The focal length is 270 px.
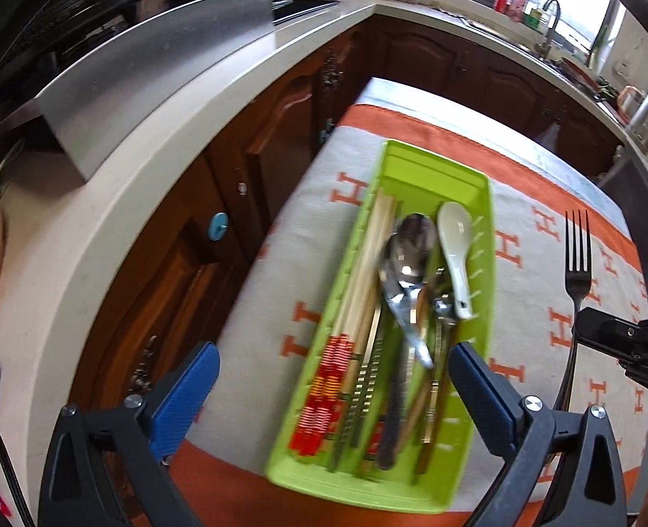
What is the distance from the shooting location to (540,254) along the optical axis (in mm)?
249

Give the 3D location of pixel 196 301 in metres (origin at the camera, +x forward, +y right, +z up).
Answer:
(0.327, -0.167, -0.049)

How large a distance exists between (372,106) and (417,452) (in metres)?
0.416

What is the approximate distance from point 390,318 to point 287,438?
11.8 centimetres

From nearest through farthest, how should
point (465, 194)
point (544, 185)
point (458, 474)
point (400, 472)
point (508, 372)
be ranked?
1. point (458, 474)
2. point (400, 472)
3. point (508, 372)
4. point (465, 194)
5. point (544, 185)

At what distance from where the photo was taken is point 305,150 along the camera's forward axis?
1.831 feet

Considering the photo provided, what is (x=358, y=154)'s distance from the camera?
0.967 ft

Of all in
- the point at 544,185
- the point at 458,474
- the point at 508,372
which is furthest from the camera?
the point at 544,185

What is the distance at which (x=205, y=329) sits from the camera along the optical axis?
0.363 meters

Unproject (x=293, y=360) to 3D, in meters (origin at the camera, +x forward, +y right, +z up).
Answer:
(0.192, -0.023, -0.072)

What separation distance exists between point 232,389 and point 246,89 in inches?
10.91

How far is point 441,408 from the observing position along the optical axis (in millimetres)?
172

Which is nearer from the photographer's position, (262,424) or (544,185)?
(262,424)

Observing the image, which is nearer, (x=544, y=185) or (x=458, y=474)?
(x=458, y=474)

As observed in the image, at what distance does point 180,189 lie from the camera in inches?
9.01

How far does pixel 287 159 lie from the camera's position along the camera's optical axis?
0.482m

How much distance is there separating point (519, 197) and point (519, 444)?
1.142ft

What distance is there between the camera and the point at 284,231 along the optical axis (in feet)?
0.799

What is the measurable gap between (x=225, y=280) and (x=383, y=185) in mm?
266

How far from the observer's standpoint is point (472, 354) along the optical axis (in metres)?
0.091

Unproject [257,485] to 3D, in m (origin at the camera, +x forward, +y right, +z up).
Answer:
(0.144, -0.050, -0.161)

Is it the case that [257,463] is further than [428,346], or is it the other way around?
[428,346]

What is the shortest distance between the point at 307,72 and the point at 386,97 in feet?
0.482
